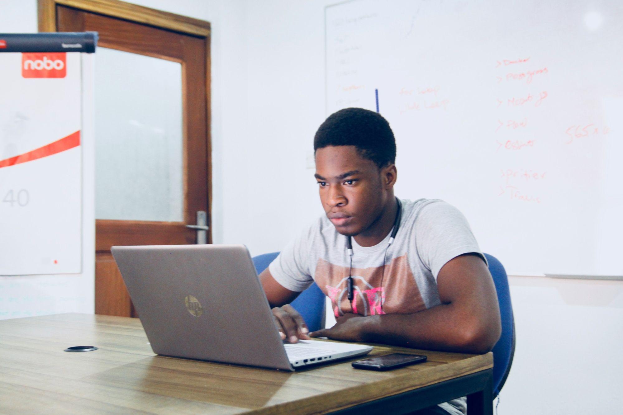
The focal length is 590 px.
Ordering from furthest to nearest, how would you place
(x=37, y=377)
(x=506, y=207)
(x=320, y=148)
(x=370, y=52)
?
(x=370, y=52) > (x=506, y=207) > (x=320, y=148) > (x=37, y=377)

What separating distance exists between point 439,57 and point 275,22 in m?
1.09

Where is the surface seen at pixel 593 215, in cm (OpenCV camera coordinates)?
(105, 3, 221)

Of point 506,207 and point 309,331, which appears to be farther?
point 506,207

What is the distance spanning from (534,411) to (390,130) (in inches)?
58.2

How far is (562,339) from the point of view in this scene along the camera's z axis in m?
2.28

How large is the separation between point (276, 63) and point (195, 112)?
20.8 inches

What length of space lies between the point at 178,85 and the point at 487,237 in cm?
185

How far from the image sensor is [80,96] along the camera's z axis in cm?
279

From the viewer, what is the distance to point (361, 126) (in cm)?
141

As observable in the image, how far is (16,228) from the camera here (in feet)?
8.57

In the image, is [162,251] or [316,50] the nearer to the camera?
[162,251]

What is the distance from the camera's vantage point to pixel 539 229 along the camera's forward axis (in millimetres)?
2340

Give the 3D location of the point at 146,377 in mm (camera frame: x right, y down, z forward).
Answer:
(-244, 252, 881)

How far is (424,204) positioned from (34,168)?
194cm

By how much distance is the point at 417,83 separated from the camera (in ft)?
8.96

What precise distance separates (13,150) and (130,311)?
948 millimetres

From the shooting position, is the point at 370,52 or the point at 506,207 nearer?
the point at 506,207

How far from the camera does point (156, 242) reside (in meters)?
3.09

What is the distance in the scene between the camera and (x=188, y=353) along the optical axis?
1016 mm

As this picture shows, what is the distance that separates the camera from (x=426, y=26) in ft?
8.88

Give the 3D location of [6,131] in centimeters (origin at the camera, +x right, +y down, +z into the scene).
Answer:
(-135, -33, 262)

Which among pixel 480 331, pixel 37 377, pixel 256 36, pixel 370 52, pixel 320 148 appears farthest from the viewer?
pixel 256 36
